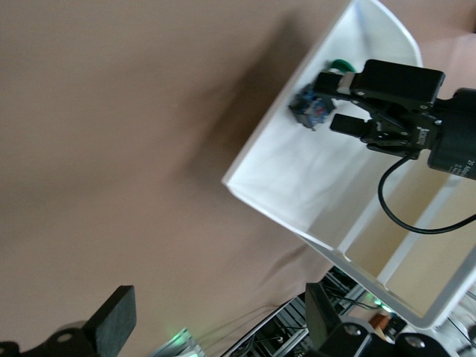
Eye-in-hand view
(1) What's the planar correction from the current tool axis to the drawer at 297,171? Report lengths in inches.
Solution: right by 3.7, up by 2.1
